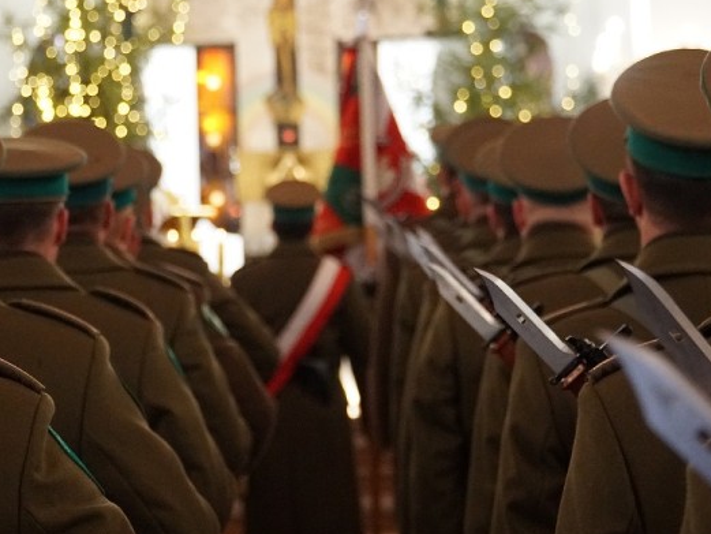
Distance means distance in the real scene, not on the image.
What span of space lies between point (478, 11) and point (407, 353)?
482 inches

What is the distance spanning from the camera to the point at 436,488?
5.71 metres

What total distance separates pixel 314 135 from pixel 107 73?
4.63 m

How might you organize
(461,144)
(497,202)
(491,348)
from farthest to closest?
(461,144)
(497,202)
(491,348)

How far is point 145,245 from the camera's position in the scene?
7356 mm

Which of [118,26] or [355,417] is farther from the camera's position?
[118,26]

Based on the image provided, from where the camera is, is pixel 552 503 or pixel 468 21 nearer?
pixel 552 503

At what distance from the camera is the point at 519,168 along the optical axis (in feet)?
16.6

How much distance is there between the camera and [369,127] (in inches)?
464

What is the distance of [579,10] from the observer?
22.4m

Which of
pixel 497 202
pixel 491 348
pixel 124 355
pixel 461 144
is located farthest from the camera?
pixel 461 144

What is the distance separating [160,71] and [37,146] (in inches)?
745

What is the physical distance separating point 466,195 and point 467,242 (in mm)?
709

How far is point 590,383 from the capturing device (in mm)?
2566

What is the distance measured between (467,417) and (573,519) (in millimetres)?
3001

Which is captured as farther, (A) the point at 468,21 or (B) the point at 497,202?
(A) the point at 468,21

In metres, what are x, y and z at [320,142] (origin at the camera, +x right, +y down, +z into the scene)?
(-0.43, -1.51, 22.76)

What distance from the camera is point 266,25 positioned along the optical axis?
22739 millimetres

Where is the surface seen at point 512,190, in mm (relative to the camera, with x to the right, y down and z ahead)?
(519, -253, 6196)

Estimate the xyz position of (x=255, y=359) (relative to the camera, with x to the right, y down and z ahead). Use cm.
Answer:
(-38, 36, 721)

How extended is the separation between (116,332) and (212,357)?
1.07 meters

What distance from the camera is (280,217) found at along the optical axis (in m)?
8.71

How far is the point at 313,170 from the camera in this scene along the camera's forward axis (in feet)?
73.9
